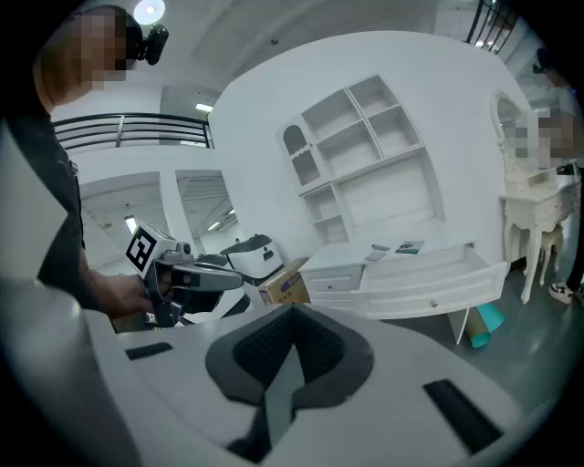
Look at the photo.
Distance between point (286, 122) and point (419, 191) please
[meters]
Somewhere around 1.239 meters.
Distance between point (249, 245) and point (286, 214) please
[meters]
Somewhere around 0.559 meters.
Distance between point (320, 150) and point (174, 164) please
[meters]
Somewhere around 1.996 meters.
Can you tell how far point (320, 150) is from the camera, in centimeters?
About 102.3 centimeters from the camera.
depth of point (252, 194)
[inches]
The depth is 71.9 inches.
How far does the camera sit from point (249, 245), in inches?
Maybe 52.9 inches.
